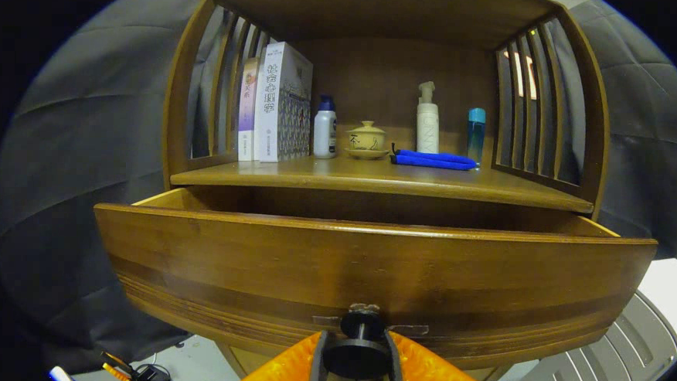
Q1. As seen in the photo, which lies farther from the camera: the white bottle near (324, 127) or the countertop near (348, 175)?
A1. the white bottle

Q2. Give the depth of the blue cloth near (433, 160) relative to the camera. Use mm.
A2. roughly 396 mm

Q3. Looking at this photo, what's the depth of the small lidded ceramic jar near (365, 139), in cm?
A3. roughly 45.1 cm

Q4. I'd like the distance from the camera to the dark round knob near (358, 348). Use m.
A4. roughly 0.101 m

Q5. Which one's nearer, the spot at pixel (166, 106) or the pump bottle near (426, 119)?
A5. the spot at pixel (166, 106)

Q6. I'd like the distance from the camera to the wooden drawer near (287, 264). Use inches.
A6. roughly 5.8 in

